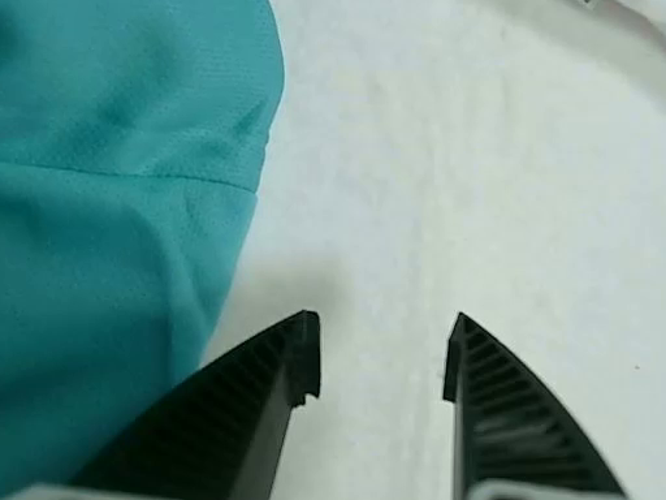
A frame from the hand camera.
What depth does the camera see the spot at (370, 65) at?
6.6 inches

Of the spot at (249, 345) and the spot at (545, 307), which is a longer way from the camera?
the spot at (545, 307)

What distance separates the spot at (372, 277) from the spot at (370, 65)?
2.4 inches

